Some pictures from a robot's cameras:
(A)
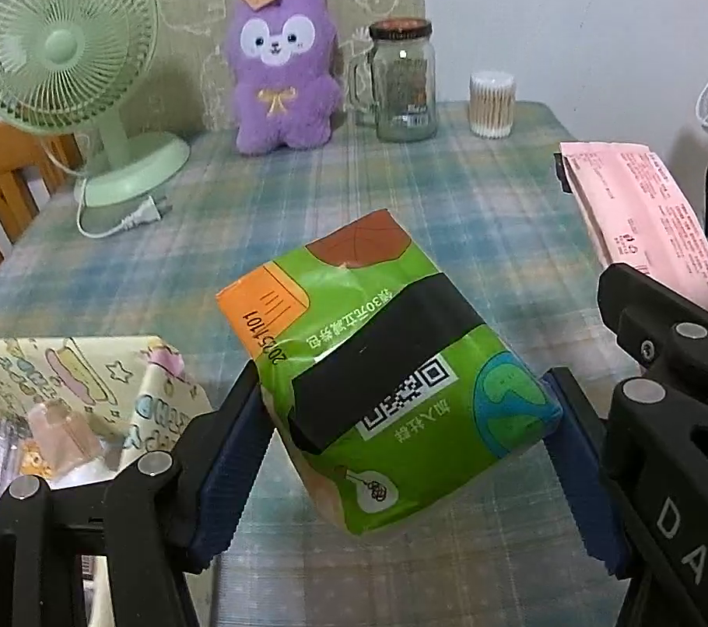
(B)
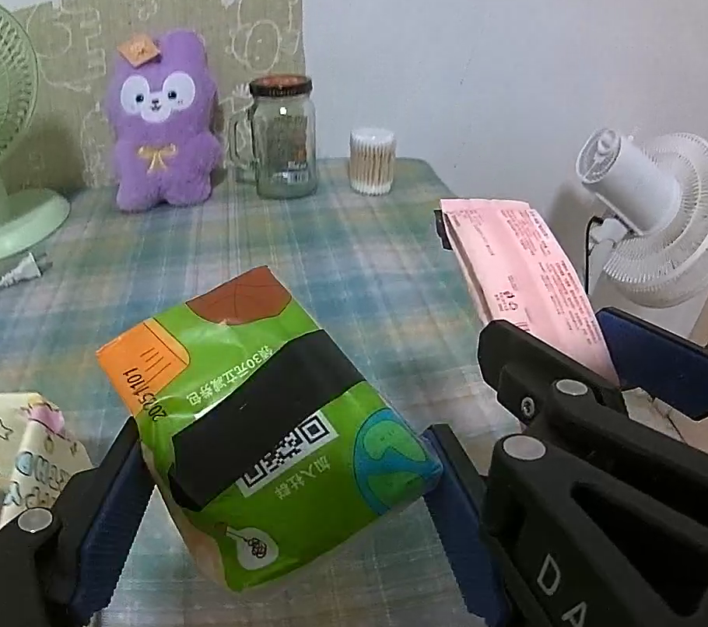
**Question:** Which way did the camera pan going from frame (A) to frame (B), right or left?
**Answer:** right

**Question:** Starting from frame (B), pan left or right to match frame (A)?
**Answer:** left

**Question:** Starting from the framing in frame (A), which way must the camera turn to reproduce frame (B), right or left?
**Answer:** right

